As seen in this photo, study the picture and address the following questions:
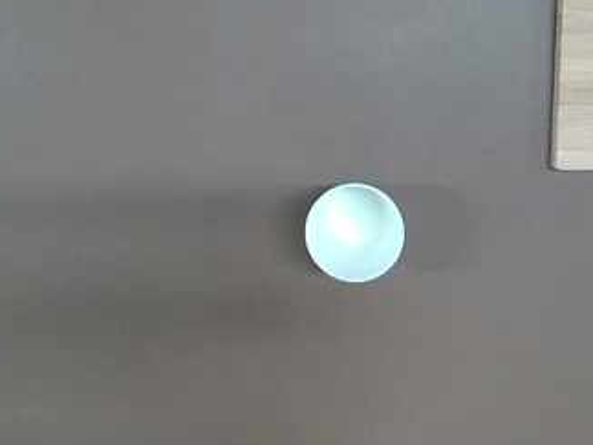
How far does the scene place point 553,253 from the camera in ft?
2.003

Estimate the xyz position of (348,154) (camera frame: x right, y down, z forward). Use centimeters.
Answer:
(4.6, -5.9, 61.2)

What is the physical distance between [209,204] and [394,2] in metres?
0.234

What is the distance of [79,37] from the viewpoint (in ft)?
2.015

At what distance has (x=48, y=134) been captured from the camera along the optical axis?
2.072ft

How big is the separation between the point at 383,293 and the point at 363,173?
0.360 feet

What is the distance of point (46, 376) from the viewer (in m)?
0.672

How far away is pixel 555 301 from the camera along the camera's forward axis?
0.618 metres

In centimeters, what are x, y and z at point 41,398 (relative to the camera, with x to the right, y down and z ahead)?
(-23.8, 16.5, 67.7)

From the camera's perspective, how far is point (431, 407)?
2.118 feet

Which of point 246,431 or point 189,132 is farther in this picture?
point 246,431

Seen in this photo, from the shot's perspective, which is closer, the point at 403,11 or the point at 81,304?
the point at 403,11

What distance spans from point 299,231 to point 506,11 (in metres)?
0.256

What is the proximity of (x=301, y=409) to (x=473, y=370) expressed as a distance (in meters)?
0.162

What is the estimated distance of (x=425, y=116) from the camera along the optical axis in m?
0.600

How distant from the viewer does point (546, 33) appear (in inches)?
22.78

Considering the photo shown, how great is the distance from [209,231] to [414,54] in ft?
0.772

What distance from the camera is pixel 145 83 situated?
2.022ft

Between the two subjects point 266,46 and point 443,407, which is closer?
point 266,46

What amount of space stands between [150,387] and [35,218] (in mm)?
185

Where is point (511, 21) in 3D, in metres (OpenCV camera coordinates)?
(0.180, -0.168, 0.579)
